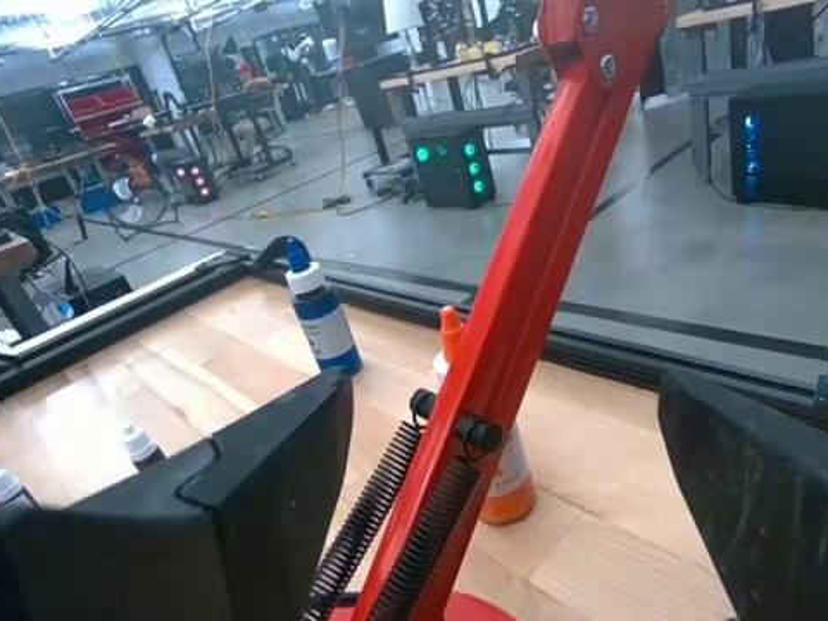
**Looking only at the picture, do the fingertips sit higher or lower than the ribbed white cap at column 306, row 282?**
lower

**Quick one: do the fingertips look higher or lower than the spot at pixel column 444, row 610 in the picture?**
higher

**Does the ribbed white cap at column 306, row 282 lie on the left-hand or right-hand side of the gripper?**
left

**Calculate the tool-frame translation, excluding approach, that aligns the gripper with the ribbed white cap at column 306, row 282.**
left by 12.7 centimetres and down by 7.3 centimetres

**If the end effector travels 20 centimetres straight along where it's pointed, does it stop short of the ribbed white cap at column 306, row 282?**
yes

